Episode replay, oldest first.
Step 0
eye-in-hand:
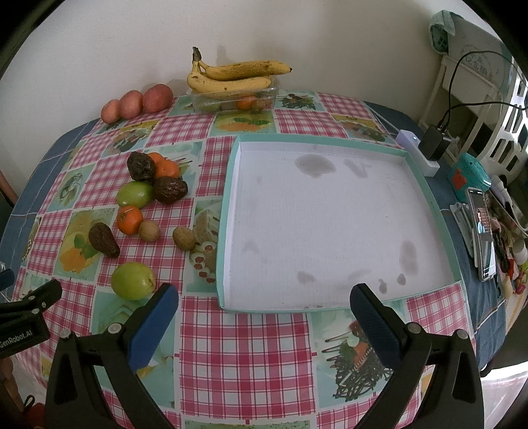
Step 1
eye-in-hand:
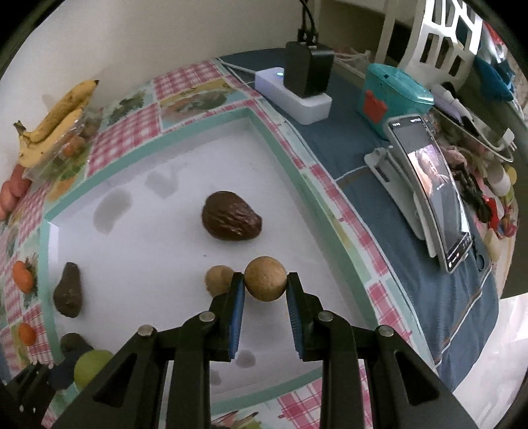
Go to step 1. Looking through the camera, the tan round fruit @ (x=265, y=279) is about 0.111 m away.
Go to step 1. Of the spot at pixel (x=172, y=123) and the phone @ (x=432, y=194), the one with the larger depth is the spot at pixel (x=172, y=123).
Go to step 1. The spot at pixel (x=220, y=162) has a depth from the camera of 0.184 m.
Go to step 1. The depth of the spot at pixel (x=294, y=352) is 0.124 m.
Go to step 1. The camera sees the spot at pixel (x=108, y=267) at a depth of 0.146 m.
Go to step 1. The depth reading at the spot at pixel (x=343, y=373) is 0.048 m.
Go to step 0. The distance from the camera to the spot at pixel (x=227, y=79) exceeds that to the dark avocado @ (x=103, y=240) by 0.147 m.
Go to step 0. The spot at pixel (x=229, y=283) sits 0.188 m from the camera.
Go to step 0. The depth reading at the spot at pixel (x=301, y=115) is 0.358 m.
